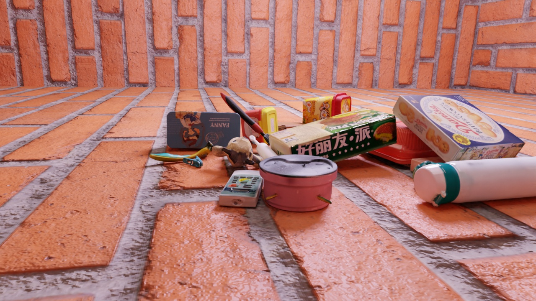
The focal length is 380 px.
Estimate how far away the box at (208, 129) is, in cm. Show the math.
Endpoints: (167, 129), (240, 131)
True size ≈ 17.1 cm
Size in pixels = √((240 − 167)² + (131 − 129)²) = 73 px
Distance = focal length × true size / size in pixels = 380 × 17.1 / 73 = 89.0 cm
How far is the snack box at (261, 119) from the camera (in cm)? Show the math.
Endpoints: (241, 124), (277, 124)
True size ≈ 9.3 cm
Size in pixels = 277 − 241 = 36 px
Distance = focal length × true size / size in pixels = 380 × 9.3 / 36 = 98.2 cm
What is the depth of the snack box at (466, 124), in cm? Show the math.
Endpoints: (393, 107), (523, 145)
True size ≈ 27.2 cm
Size in pixels = √((523 − 393)² + (145 − 107)²) = 135 px
Distance = focal length × true size / size in pixels = 380 × 27.2 / 135 = 76.6 cm
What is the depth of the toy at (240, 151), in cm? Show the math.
Endpoints: (211, 148), (262, 159)
True size ≈ 10.2 cm
Size in pixels = √((262 − 211)² + (159 − 148)²) = 52 px
Distance = focal length × true size / size in pixels = 380 × 10.2 / 52 = 74.5 cm
